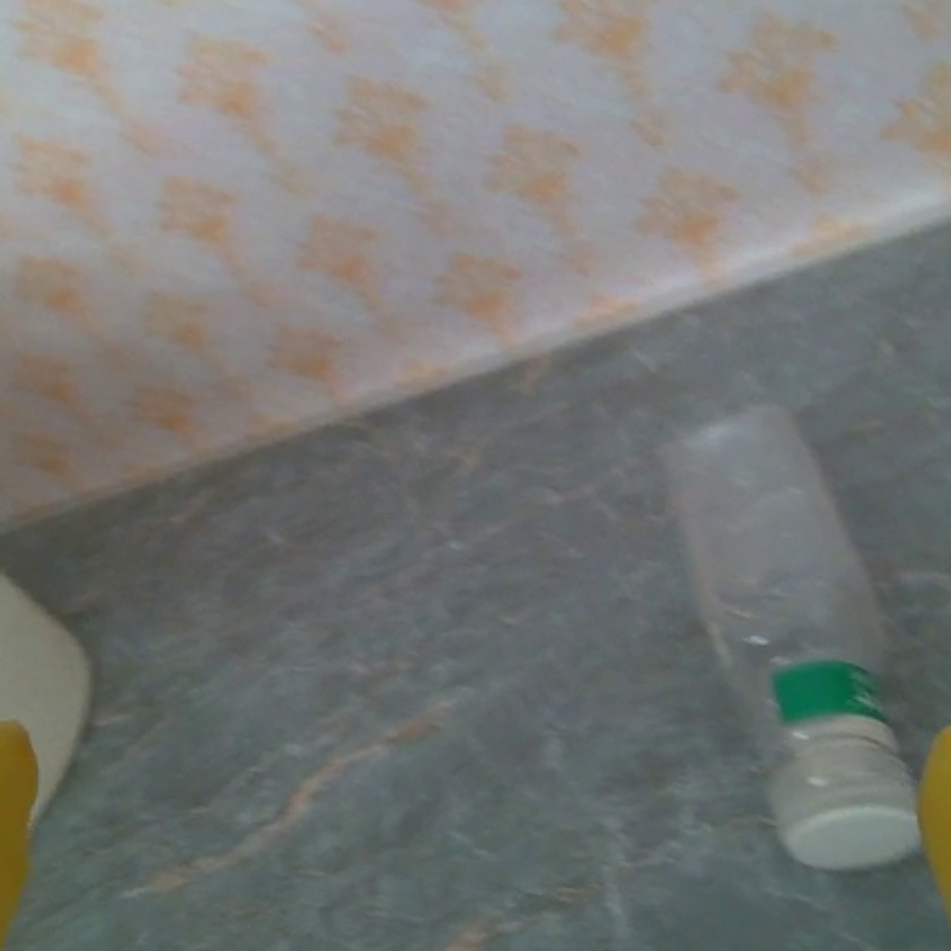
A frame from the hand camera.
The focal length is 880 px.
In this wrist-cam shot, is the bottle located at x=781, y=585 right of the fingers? Yep
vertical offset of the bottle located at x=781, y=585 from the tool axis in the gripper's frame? It's 4 in down in the gripper's frame.
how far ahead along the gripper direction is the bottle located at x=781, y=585 Estimated 7 in.
